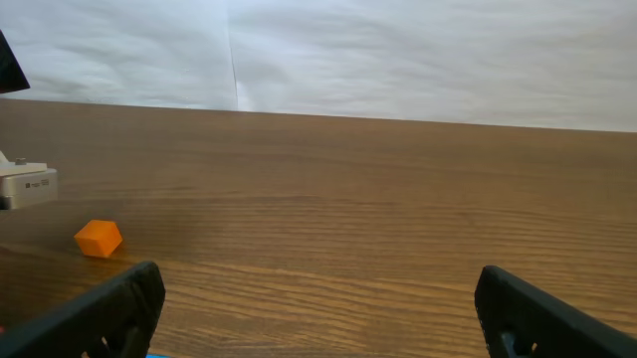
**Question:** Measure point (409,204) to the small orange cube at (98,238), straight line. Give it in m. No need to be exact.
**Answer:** 0.35 metres

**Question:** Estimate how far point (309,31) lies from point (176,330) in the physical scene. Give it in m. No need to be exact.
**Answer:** 0.49 metres

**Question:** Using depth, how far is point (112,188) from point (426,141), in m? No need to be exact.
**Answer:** 0.48 metres

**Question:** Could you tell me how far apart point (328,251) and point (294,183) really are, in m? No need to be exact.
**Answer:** 0.13 metres

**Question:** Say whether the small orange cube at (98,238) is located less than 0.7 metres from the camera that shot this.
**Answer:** yes

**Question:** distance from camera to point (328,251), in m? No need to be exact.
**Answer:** 0.35 metres

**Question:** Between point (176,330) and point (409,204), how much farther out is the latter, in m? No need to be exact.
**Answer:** 0.15 metres

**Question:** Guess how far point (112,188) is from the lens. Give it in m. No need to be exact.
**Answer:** 0.43 metres

